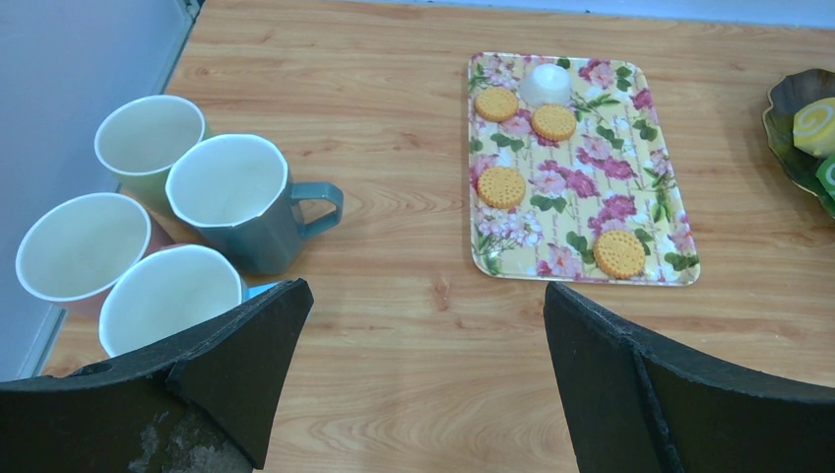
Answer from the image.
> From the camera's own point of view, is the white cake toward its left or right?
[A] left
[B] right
B
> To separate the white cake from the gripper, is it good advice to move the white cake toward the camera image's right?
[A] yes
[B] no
A
